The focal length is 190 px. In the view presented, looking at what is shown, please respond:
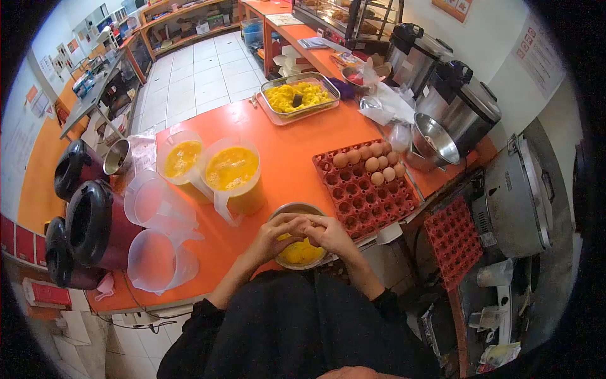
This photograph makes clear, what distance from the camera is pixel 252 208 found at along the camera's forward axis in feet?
1.741

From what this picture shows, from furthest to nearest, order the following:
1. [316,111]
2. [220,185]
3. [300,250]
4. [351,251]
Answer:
[316,111]
[300,250]
[220,185]
[351,251]

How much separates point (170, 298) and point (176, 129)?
879 mm

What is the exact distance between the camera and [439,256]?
19.76 inches

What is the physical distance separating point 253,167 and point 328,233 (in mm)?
215

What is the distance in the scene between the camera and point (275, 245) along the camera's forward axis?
395 millimetres

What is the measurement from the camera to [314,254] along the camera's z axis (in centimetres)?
50.0

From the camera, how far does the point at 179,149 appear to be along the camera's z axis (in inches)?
17.13

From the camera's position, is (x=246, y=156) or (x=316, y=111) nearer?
(x=246, y=156)

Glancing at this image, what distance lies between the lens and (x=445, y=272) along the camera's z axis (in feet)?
1.594

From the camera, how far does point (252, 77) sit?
206.5 cm

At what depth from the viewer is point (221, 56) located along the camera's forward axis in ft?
7.713

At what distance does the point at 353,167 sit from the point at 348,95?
40.7 cm

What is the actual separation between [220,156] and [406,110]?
0.782 metres

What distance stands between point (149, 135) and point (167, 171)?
0.447 meters

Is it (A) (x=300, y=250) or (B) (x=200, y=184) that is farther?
(A) (x=300, y=250)

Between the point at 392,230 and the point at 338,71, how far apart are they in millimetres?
864

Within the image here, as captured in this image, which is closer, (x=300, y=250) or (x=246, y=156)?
(x=246, y=156)

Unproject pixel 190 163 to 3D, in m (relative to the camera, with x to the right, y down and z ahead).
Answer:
(-0.246, -0.060, 0.422)

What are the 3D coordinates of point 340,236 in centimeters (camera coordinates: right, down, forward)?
(10.0, 9.8, 38.0)

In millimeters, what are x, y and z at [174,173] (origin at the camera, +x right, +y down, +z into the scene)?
(-279, -37, 400)

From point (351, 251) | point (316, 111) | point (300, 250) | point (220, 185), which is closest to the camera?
point (351, 251)

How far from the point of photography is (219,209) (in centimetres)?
36.3
